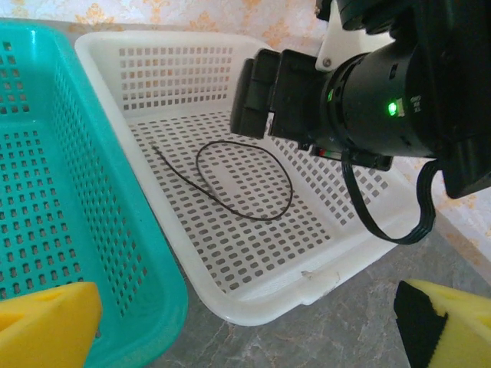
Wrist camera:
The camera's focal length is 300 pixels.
Operator: Distance the end effector must still advance to draw level with the teal basket seen at 77,220?
Options: 17.8 cm | 10.6 cm | 6.3 cm
Robot: 17.8 cm
Operator: how to center the jaws on the white basket seen at 164,84? left or right, up or down, how much
Options: right 11.2 cm and up 1.6 cm | left 11.2 cm and up 1.6 cm
Robot: left 11.2 cm and up 1.6 cm
Operator: Test item: indicate whether the teal basket seen at 77,220 is located left or right of the gripper.
Options: right | left
Robot: left
